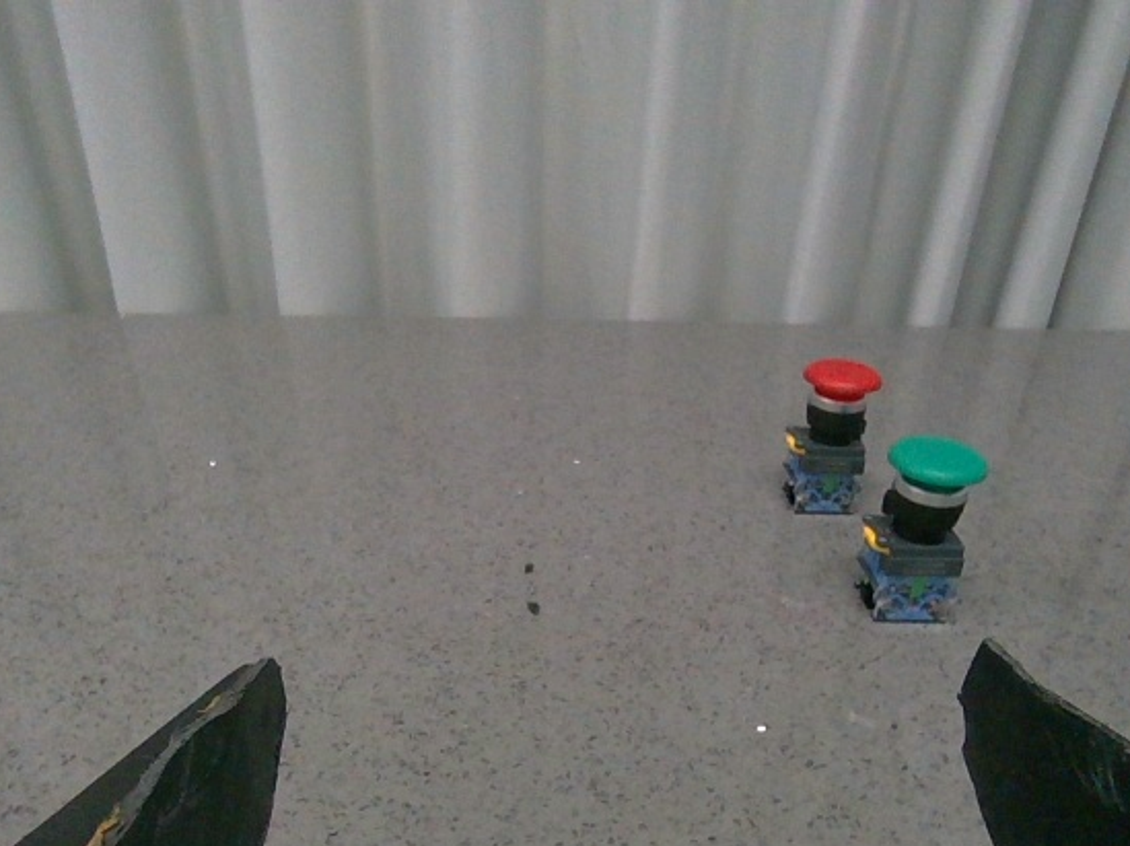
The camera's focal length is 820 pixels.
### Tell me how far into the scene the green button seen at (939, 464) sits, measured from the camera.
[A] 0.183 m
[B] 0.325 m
B

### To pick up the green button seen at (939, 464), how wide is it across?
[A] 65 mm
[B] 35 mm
B

